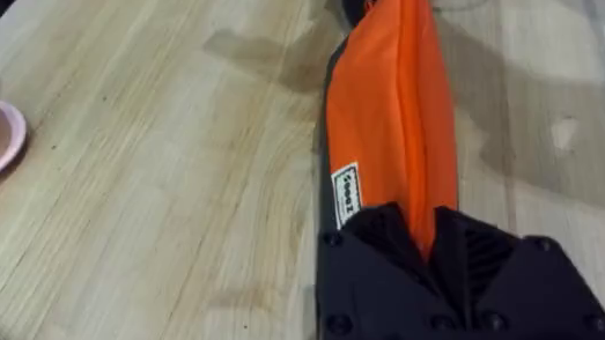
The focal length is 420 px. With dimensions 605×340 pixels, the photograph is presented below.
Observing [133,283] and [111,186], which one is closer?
[133,283]

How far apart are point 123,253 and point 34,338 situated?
0.06 metres

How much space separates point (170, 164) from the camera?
0.993 ft

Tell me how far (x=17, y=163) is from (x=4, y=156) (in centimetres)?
1.0

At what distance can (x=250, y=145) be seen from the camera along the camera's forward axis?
311 mm

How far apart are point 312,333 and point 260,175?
11.3 centimetres

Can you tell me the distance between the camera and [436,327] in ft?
0.33

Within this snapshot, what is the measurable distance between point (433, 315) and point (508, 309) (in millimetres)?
19

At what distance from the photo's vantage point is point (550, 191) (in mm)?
287

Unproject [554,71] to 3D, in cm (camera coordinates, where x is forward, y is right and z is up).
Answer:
(35.0, 21.0, 8.2)

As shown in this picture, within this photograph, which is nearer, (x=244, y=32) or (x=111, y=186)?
(x=111, y=186)

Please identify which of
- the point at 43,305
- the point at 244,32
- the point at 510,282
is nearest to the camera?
the point at 510,282

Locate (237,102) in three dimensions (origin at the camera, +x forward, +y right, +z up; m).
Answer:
(0.335, -0.051, 0.053)

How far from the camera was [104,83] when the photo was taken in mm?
347

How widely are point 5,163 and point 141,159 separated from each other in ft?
0.29

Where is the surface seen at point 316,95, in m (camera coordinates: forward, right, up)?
(0.338, 0.011, 0.059)

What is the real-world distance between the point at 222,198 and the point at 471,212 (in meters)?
0.17

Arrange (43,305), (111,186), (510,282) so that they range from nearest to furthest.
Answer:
(510,282), (43,305), (111,186)

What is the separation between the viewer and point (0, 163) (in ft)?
0.96

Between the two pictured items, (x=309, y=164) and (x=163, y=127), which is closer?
(x=309, y=164)

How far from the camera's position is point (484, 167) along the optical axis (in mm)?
298

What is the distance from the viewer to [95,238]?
10.68 inches

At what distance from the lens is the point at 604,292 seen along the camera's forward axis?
0.812 ft
